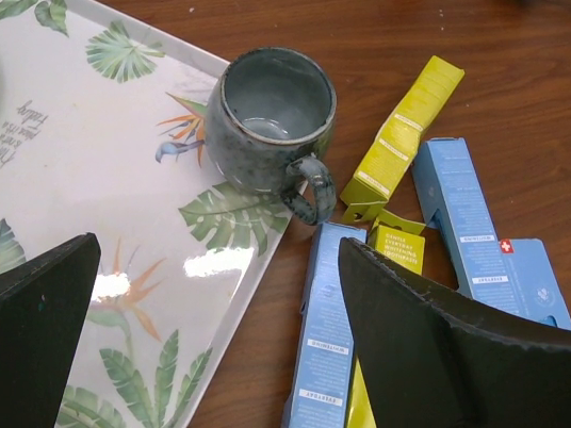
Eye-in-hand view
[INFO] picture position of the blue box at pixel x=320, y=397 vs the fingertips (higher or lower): lower
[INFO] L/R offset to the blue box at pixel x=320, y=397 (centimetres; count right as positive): 5.7
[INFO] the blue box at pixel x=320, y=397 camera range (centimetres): 25.4
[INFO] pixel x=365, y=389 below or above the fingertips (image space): below
